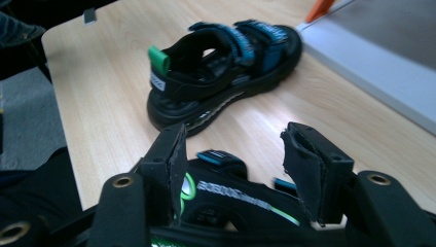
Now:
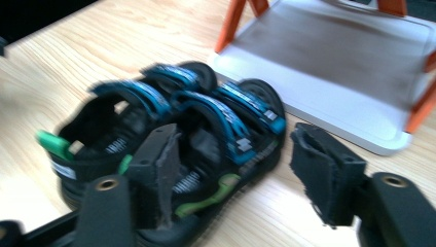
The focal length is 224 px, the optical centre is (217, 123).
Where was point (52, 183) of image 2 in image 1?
[142, 104]
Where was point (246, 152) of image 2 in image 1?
moved
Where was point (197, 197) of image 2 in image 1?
moved
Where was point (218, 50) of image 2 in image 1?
[309, 20]
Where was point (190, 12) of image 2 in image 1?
out of view
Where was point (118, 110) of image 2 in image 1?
[205, 56]
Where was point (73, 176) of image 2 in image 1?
[163, 89]
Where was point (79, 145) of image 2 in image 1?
hidden
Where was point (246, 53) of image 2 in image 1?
[338, 27]
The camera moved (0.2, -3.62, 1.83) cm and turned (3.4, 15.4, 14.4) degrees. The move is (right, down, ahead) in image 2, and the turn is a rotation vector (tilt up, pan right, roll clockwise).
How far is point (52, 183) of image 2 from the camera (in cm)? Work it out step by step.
Match in image 1: (142, 104)
Lens distortion: small
With the camera's turn undone = (142, 104) rotated by (-3.4, -15.4, -14.4) degrees = (66, 146)
Disparity in y = 146 - 183 = -37 px
Pixels from centre = 146 - 123 = 23 px
Depth = (focal length * move down - pixels from centre * move ahead) / disparity = (224 * (-3.62) - 23 * 1.83) / (-37) = (-810.88 - 42.09) / (-37) = -852.97 / (-37) = 23.1 cm
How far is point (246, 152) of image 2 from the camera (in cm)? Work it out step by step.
Match in image 1: it moved, so can't triangulate
Depth by eye ≈ 17.0 cm
